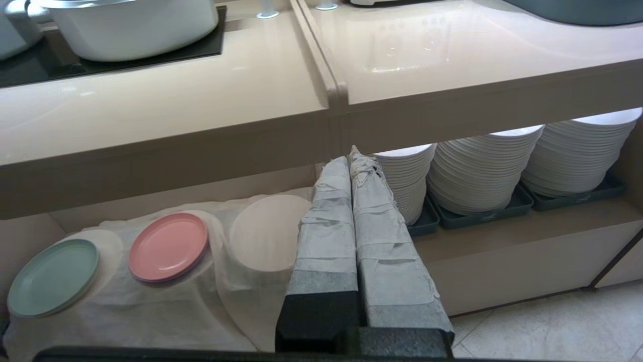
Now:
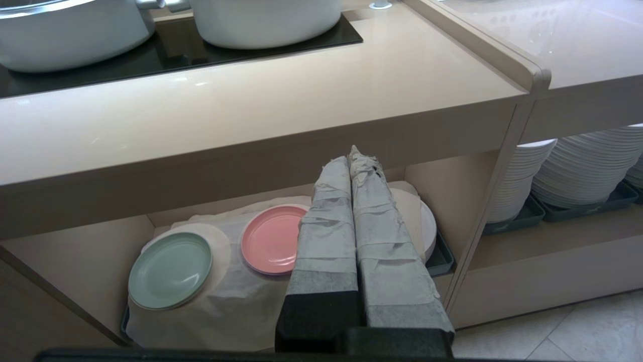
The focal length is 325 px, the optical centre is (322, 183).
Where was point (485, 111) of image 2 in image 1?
[288, 126]
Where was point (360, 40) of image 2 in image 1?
[219, 52]
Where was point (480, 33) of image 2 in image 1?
[317, 46]
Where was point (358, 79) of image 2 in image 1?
[185, 93]
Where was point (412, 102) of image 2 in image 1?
[214, 118]
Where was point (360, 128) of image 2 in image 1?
[155, 145]
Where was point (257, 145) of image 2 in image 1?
[50, 162]
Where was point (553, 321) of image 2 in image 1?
[470, 325]
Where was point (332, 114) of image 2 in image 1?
[133, 130]
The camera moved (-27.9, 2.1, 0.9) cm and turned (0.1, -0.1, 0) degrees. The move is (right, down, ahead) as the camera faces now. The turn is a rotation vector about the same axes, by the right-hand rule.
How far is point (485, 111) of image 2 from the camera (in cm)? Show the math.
In image 1: (288, 126)
Lens distortion: small
Without the rotation = (288, 126) rotated by (-0.1, 0.1, 0) degrees = (289, 127)
Parallax in x = 289 - 485 = -196 px
Pixels from centre = 289 - 322 = -33 px
Depth = (focal length * move right - pixels from centre * move ahead) / parallax = (325 * (-27.9) - (-33) * 0.9) / (-196) = (-9067.5 - (-29.7)) / (-196) = -9037.8 / (-196) = 46.1 cm
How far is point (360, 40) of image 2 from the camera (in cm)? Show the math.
In image 1: (219, 52)
Lens distortion: small
Without the rotation = (219, 52) rotated by (-0.1, 0.1, 0) degrees = (220, 53)
Parallax in x = 220 - 360 = -140 px
Pixels from centre = 220 - 322 = -102 px
Depth = (focal length * move right - pixels from centre * move ahead) / parallax = (325 * (-27.9) - (-102) * 0.9) / (-140) = (-9067.5 - (-91.8)) / (-140) = -8975.7 / (-140) = 64.1 cm
